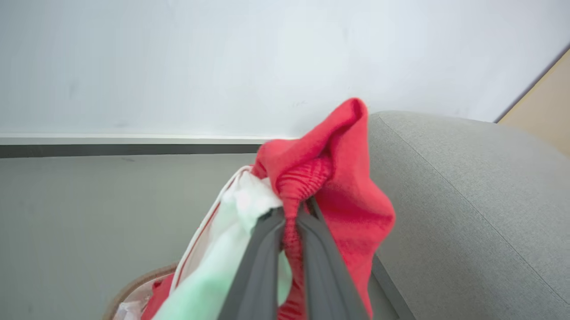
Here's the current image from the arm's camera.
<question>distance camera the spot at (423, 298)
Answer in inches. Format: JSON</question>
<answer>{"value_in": 15.9}</answer>
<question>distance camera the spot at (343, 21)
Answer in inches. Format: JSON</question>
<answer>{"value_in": 22.6}</answer>
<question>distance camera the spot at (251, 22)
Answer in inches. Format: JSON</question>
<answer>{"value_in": 19.7}</answer>
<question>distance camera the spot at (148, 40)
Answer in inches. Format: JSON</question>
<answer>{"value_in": 17.8}</answer>
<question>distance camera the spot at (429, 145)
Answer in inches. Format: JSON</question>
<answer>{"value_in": 17.7}</answer>
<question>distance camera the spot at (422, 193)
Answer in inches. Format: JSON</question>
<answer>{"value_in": 16.2}</answer>
